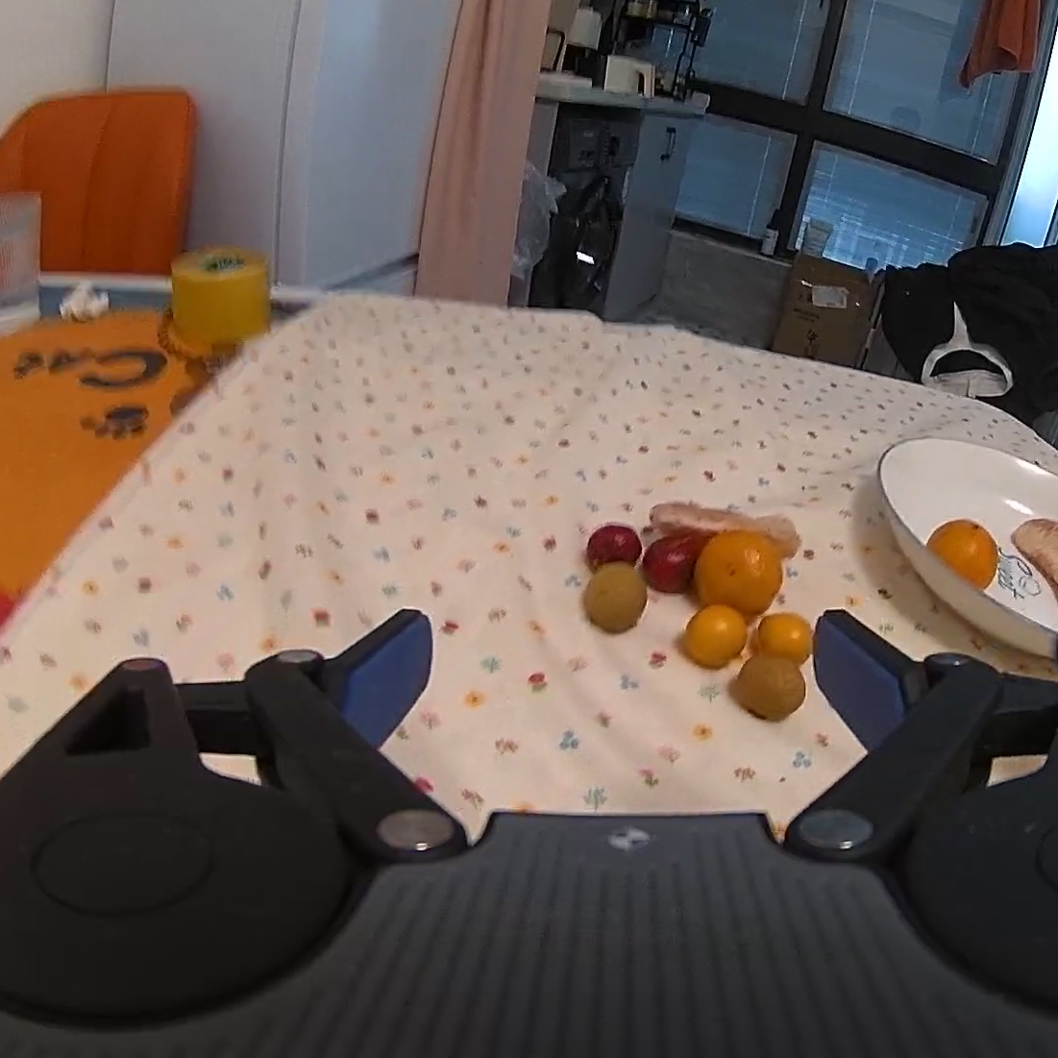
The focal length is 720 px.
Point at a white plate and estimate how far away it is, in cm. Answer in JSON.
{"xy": [934, 482], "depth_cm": 43.1}
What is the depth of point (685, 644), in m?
0.28
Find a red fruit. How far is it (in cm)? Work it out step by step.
Position in the image: (673, 556)
Edge pixels: (657, 590), (682, 533)
Span in the image = √((682 - 657)² + (590 - 533)²) = 62 px
Actual span ≈ 2.9 cm
Depth = focal length × actual span / span in the image = 720 × 2.9 / 62 = 33.7 cm
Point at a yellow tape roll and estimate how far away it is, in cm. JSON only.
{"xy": [225, 283], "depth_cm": 44.4}
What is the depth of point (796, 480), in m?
0.44
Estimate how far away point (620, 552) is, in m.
0.32
